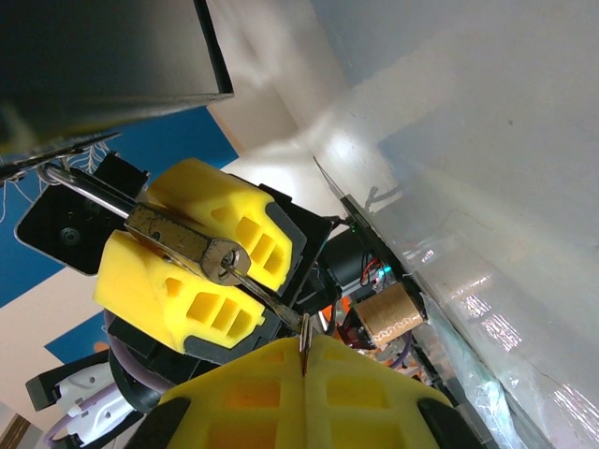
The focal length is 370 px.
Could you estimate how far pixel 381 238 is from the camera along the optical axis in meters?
0.39

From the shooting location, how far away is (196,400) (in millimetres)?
63

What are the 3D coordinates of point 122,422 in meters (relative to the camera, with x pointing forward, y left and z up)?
(0.355, 0.171, -0.193)

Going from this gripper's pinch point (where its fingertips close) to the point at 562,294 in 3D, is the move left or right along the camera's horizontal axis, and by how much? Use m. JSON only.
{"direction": "right", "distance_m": 0.056}

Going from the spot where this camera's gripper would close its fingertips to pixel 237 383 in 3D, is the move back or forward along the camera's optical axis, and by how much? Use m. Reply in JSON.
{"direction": "back", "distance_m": 0.022}

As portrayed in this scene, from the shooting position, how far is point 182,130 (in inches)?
27.21

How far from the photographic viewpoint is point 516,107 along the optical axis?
58 mm

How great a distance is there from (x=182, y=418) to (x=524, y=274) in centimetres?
8.6

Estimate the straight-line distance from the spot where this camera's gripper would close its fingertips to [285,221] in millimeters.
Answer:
53

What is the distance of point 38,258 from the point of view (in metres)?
0.76

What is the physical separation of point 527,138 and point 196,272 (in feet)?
0.26

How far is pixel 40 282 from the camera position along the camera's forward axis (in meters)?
0.78

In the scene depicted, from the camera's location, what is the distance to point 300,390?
0.07m

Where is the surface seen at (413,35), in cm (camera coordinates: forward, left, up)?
(7.6, -2.4, 4.0)

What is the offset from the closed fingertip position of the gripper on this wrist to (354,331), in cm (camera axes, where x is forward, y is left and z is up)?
(25.7, -5.3, -6.9)

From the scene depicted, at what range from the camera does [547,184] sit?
62 millimetres

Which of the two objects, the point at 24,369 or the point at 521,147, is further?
the point at 24,369

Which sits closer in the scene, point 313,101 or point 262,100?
point 313,101

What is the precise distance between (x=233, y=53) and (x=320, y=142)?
33.8cm

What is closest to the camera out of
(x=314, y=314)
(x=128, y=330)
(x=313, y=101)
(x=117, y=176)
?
(x=128, y=330)

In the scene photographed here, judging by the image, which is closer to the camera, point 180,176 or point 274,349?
point 274,349

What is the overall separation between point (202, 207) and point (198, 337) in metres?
0.04

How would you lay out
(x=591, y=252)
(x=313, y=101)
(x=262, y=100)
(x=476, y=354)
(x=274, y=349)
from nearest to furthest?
(x=591, y=252)
(x=274, y=349)
(x=476, y=354)
(x=313, y=101)
(x=262, y=100)

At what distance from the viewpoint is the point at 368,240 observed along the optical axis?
1.445 feet

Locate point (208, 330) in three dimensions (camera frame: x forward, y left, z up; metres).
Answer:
(0.116, 0.028, -0.033)

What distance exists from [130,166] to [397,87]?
0.14 m
